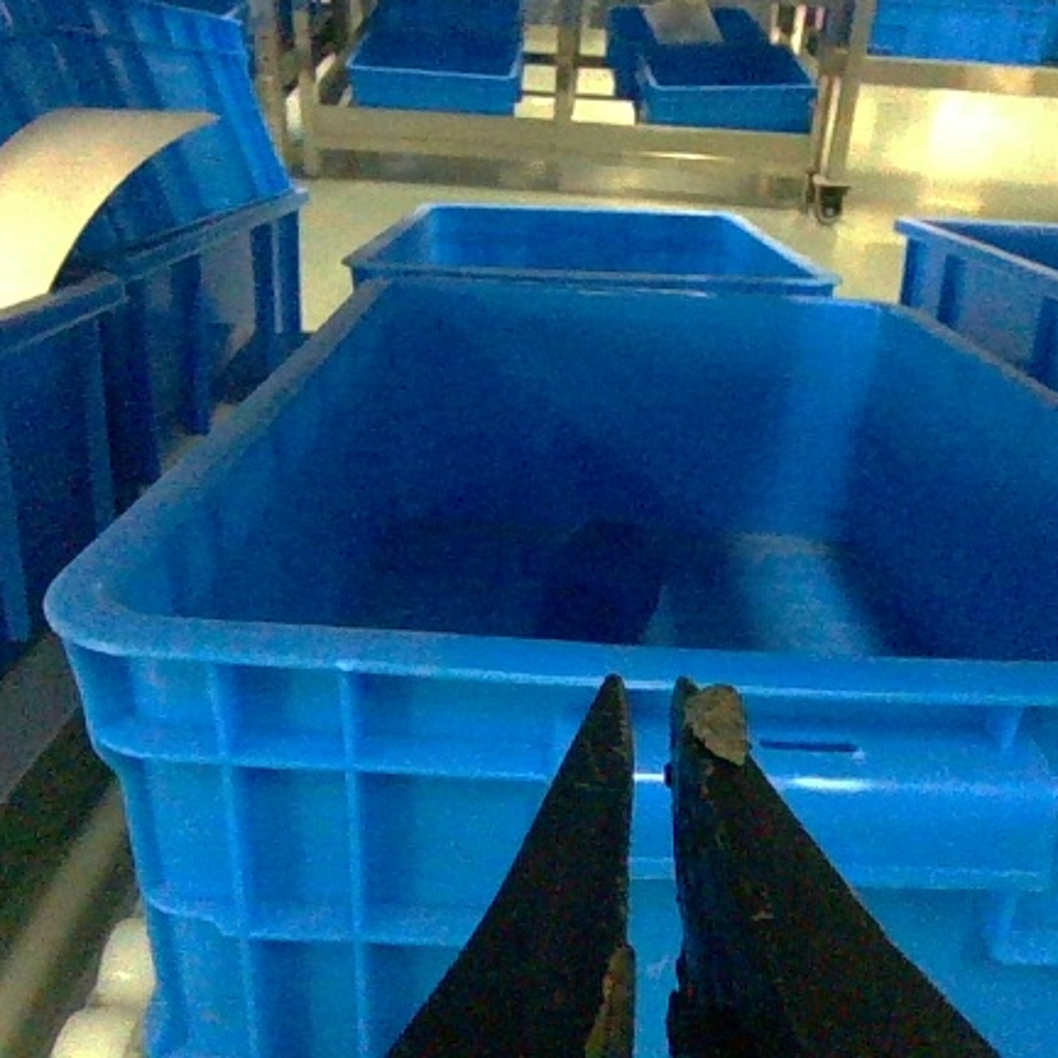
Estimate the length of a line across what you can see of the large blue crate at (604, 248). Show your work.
Physical size ≈ 32.0 cm
Edges: (368, 243), (794, 253)
Apparent size = √((794 - 368)² + (253 - 243)²) = 426 px
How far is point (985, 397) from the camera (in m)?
0.450
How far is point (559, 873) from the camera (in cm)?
7.2
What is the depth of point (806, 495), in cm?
62.6
